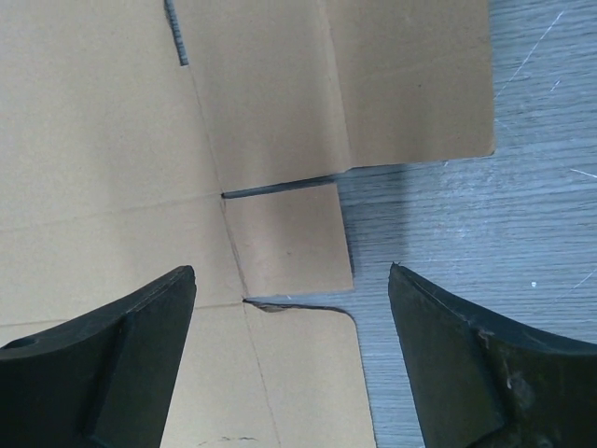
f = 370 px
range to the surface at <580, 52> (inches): 5.5
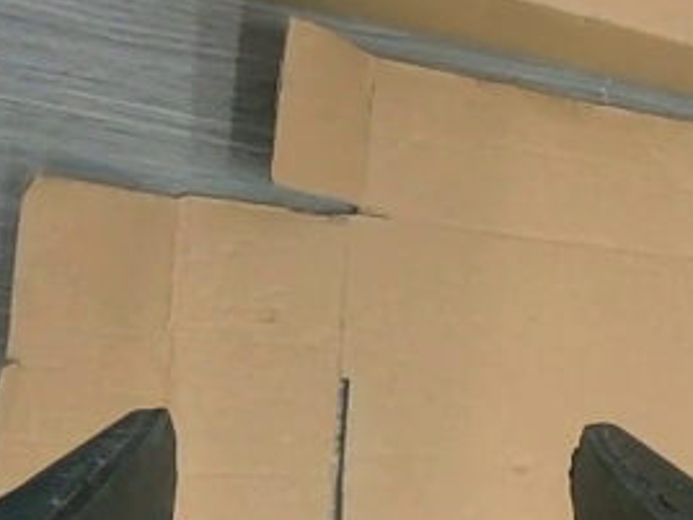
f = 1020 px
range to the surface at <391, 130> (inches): 15.2
